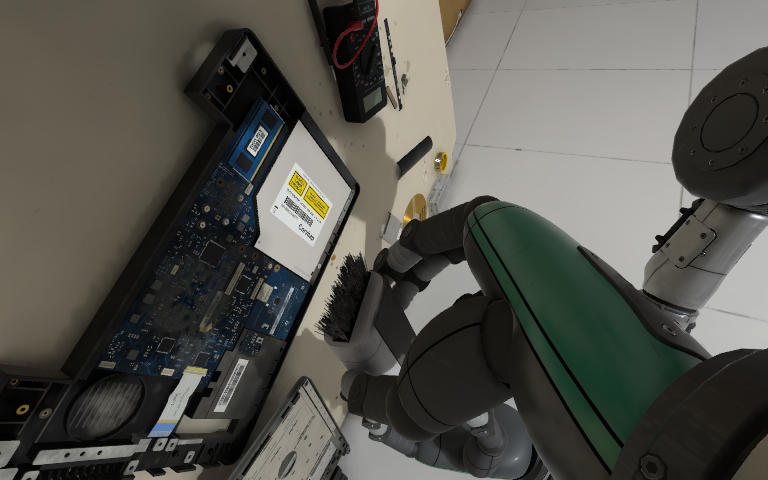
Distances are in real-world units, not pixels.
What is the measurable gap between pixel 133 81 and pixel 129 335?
177 mm

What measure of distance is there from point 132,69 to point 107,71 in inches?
0.62

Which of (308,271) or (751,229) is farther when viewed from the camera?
(308,271)

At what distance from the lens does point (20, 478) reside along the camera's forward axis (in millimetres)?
223

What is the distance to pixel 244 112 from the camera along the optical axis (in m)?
0.321

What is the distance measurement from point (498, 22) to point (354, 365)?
131.1 centimetres

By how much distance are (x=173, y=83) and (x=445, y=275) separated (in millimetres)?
579

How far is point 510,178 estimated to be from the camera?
32.38 inches

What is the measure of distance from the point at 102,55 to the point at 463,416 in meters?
0.286

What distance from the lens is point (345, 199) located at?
46.8 cm

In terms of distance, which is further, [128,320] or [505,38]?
[505,38]

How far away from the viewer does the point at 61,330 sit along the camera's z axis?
9.33 inches

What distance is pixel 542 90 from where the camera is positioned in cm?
94.5

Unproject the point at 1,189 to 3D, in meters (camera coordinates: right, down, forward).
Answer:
(-0.210, -0.028, 0.199)

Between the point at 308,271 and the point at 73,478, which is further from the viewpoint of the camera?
the point at 308,271

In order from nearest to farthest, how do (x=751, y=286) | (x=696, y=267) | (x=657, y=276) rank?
1. (x=696, y=267)
2. (x=657, y=276)
3. (x=751, y=286)

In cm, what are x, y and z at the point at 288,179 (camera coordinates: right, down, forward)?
(-9.7, -6.2, 36.8)

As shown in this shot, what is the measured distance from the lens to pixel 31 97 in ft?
0.661

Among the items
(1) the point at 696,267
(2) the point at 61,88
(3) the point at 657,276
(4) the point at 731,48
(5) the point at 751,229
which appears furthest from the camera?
(4) the point at 731,48

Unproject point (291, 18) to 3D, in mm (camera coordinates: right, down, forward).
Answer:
(-89, -214, 350)

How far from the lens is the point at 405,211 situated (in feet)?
2.246

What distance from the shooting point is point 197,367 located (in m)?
0.319
